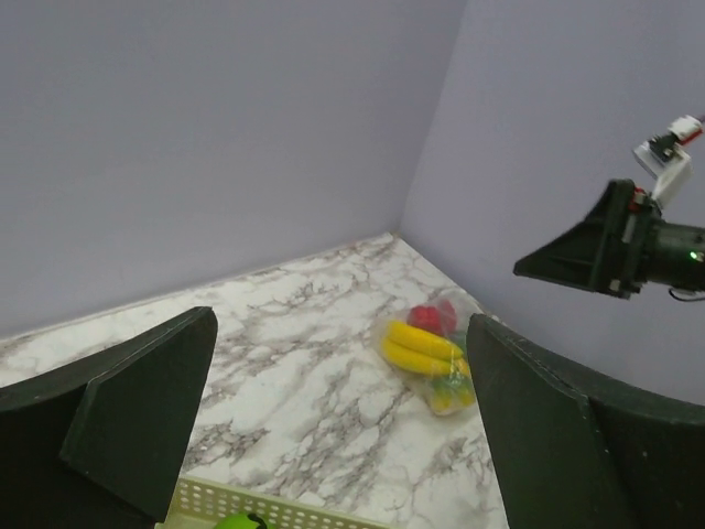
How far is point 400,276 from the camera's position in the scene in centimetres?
98.9

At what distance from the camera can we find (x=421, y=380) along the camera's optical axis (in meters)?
0.75

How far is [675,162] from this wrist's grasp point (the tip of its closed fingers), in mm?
392

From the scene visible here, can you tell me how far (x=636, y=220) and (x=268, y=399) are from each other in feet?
1.75

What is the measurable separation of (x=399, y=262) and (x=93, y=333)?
0.64 m

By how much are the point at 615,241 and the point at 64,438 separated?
0.41 meters

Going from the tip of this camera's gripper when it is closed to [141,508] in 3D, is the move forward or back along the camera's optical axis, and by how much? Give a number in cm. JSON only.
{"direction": "back", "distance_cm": 4.9}

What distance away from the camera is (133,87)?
0.56 metres

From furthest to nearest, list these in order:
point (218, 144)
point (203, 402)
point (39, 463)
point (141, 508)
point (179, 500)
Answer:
point (218, 144) > point (203, 402) > point (179, 500) > point (141, 508) > point (39, 463)

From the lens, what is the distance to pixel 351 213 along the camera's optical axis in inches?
39.35

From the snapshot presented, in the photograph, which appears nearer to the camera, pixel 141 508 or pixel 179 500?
pixel 141 508

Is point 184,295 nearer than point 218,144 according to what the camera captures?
No

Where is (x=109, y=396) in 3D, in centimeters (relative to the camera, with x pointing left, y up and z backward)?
(5.0, -2.6, -8.6)

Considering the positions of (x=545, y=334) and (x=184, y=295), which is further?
(x=545, y=334)

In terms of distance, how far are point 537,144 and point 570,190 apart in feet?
0.35

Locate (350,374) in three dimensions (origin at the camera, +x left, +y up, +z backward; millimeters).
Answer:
(8, -177, -734)

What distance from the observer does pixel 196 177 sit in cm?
69.8

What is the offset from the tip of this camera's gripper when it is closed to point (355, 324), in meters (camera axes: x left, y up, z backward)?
(-0.006, -0.087, -0.683)

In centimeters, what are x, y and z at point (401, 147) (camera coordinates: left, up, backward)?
(-10.3, 27.5, -96.8)

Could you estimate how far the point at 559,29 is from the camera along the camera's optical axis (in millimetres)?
733

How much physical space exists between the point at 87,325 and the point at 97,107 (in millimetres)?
353

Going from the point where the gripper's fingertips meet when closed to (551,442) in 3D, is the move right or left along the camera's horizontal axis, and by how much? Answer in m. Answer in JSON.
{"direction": "right", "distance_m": 0.045}

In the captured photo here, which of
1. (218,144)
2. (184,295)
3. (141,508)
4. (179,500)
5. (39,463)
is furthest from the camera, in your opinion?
(184,295)

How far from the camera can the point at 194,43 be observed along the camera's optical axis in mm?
576

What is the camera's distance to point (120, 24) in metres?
0.51

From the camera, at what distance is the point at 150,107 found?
58.9 centimetres

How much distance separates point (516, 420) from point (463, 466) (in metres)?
0.61
